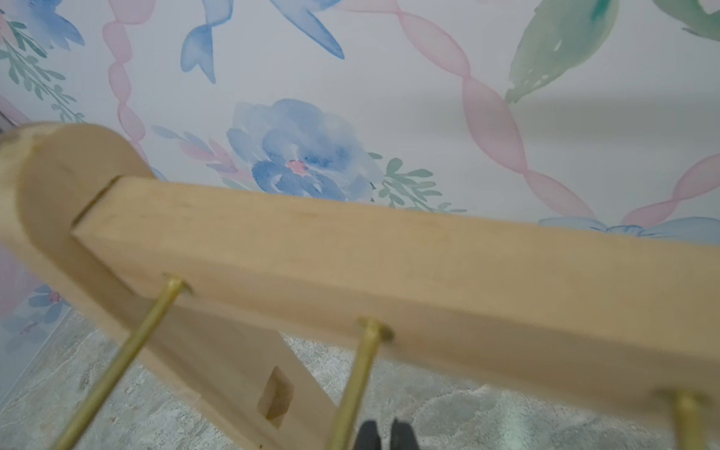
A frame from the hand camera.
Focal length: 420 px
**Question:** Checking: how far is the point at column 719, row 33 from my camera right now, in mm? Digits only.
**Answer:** 215

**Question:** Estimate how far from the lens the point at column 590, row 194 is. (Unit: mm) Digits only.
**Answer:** 330

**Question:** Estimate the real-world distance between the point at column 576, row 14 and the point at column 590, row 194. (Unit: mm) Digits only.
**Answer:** 149

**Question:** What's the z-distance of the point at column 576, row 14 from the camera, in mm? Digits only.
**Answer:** 233

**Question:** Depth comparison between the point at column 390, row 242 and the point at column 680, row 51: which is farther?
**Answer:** point at column 680, row 51

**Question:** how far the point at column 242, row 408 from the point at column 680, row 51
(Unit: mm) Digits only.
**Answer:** 287

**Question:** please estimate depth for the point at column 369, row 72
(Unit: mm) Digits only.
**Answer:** 310

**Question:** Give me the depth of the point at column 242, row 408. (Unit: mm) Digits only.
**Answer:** 141

